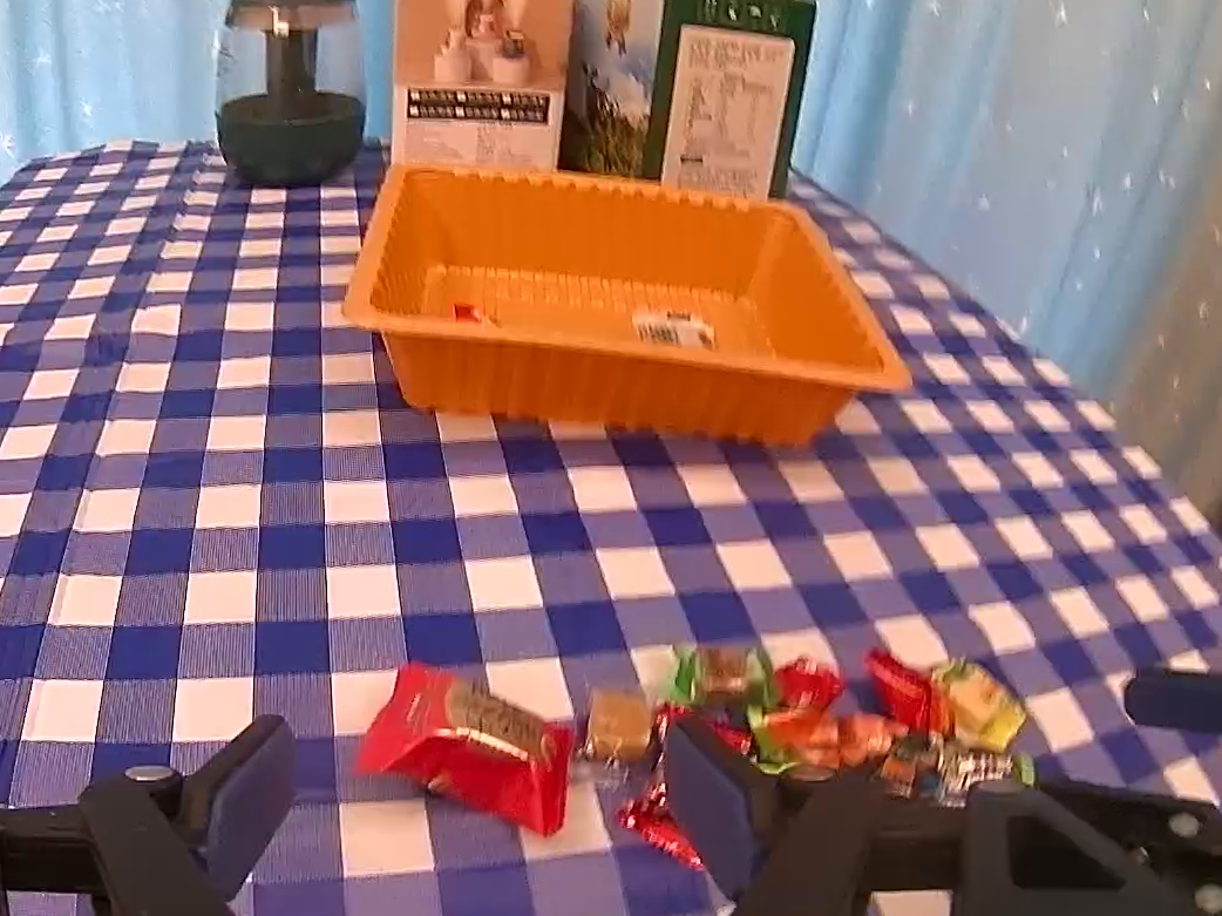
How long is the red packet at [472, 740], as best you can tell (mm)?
I'd guess 63mm.

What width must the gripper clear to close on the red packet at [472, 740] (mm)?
I'd put it at 36mm.

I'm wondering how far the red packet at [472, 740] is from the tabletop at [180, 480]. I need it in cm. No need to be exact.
That's roughly 20cm.

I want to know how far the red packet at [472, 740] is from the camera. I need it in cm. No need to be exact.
It's roughly 25cm from the lens.

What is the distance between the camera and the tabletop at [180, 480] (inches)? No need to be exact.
Its depth is about 15in.

